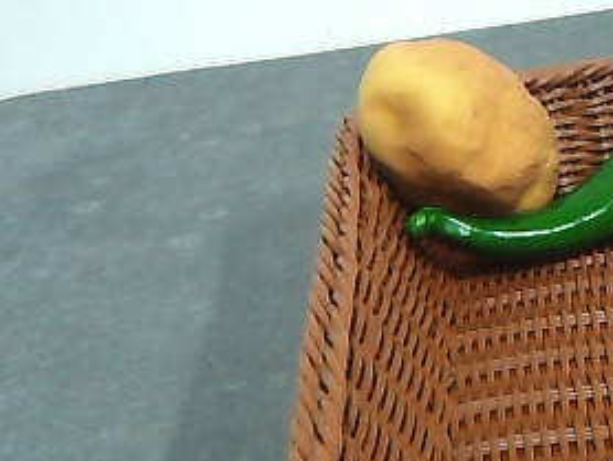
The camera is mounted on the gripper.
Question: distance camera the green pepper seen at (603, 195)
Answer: 38.2 cm.

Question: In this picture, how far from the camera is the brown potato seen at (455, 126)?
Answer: 35.9 cm.

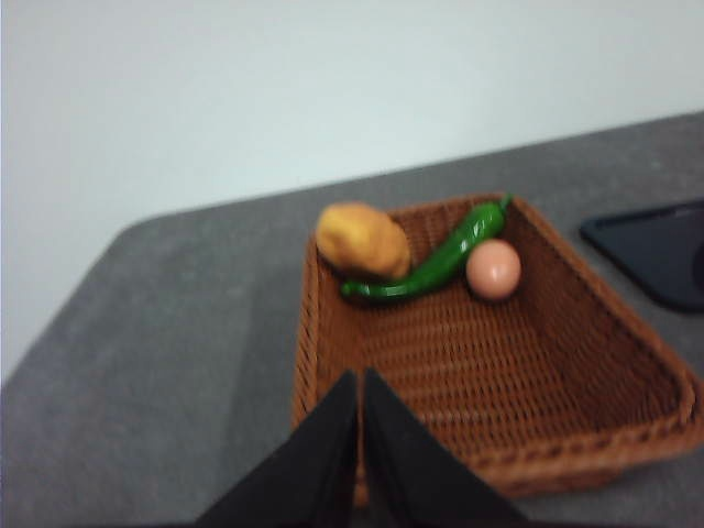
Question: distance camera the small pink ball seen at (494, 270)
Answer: 38.3 cm.

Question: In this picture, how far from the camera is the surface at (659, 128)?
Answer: 72.5 cm.

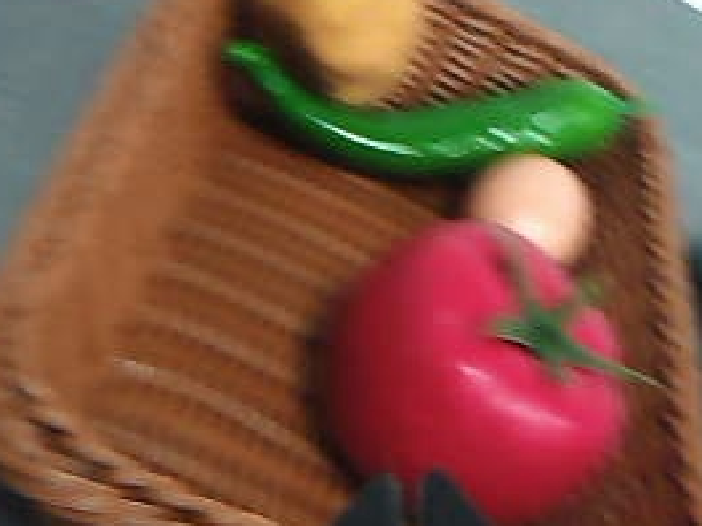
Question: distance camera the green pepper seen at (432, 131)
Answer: 43.6 cm.

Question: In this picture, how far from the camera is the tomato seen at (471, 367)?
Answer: 30.0 cm.

